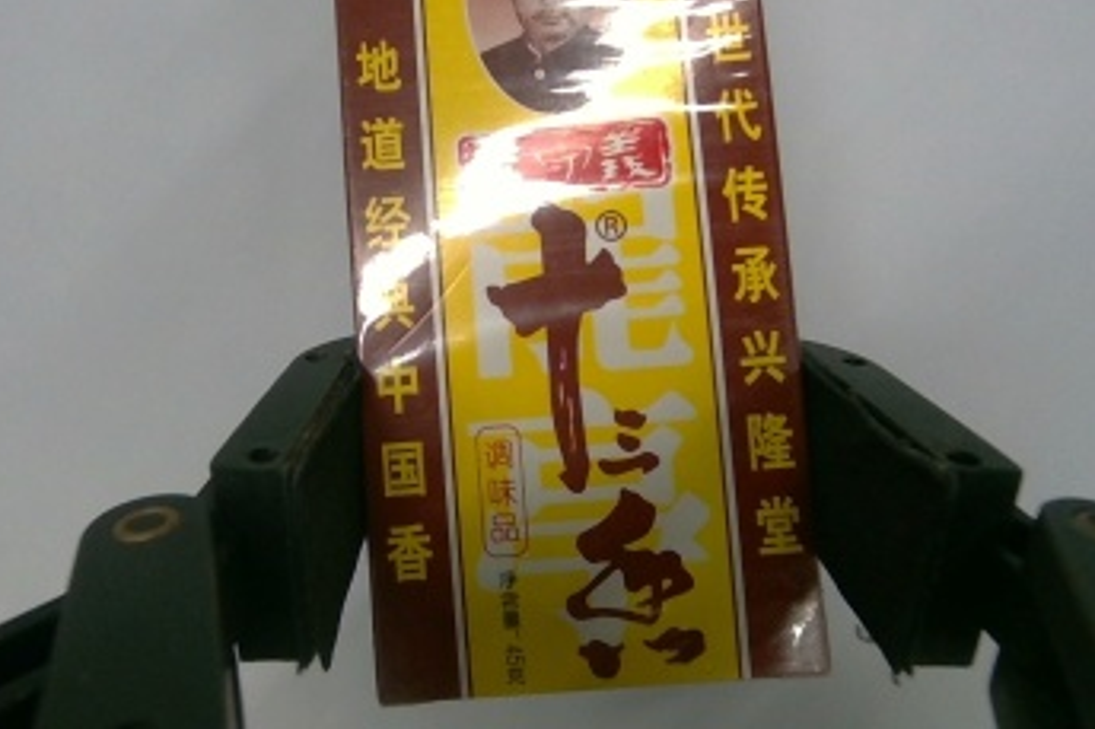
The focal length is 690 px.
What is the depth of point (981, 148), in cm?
11.9
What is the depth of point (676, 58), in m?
0.081
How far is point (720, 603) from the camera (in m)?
0.077
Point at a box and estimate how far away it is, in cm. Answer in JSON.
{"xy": [593, 561], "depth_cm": 7.8}
